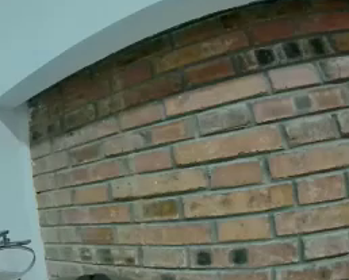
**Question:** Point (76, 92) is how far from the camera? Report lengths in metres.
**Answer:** ~0.575 m

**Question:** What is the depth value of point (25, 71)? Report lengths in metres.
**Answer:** ~0.437 m

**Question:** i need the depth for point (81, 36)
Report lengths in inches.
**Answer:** ~16.2 in

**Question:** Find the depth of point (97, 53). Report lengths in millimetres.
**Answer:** ~483 mm

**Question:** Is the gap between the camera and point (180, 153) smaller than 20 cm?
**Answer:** no

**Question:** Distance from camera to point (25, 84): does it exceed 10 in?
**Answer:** yes

